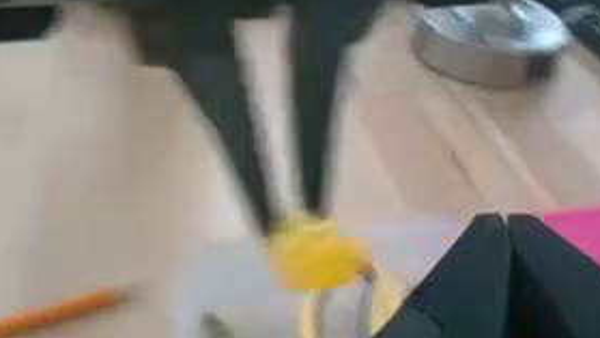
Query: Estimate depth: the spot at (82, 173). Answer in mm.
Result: 414 millimeters
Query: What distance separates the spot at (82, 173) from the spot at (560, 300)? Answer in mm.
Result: 369 millimeters
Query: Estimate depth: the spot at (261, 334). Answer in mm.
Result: 312 millimeters
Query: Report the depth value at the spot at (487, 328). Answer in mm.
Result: 69 millimeters
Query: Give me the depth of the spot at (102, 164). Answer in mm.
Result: 420 millimeters
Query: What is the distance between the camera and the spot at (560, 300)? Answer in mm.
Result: 74 millimeters
